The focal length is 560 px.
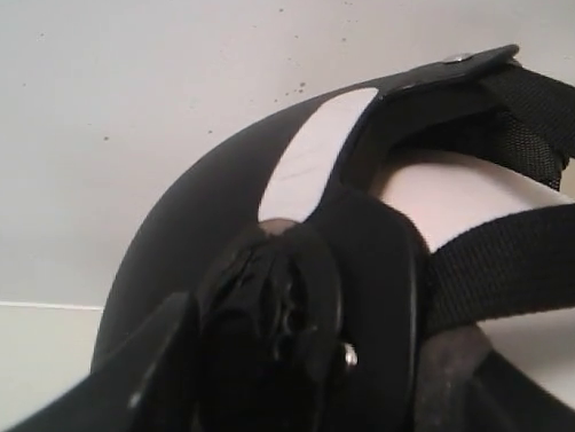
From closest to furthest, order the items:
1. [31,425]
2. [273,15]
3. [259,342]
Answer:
[31,425]
[259,342]
[273,15]

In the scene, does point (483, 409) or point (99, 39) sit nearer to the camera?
point (483, 409)

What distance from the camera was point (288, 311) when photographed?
0.332 feet

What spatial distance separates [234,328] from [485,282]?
4.5 cm

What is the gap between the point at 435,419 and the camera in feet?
0.284

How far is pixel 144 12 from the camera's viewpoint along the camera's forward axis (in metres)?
0.513

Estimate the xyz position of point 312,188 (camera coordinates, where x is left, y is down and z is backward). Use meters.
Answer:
(-0.005, -0.006, -0.121)

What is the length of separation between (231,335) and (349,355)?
0.075ft

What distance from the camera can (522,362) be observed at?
4.26 inches

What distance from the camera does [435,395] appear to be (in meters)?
0.087

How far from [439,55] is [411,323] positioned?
0.512 meters

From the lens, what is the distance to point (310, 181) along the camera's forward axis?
122 millimetres

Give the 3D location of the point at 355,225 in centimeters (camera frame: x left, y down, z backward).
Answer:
(-1.3, 0.2, -10.9)

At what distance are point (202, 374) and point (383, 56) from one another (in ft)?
1.624

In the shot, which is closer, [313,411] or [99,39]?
[313,411]

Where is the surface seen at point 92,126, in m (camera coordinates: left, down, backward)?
(0.210, -0.097, -0.616)

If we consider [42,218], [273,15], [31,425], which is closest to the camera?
[31,425]

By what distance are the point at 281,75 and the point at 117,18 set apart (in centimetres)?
16.1

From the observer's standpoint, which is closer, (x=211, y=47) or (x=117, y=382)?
(x=117, y=382)

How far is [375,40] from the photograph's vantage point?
0.542m

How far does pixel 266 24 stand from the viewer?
0.525m

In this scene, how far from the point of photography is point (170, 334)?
99 millimetres
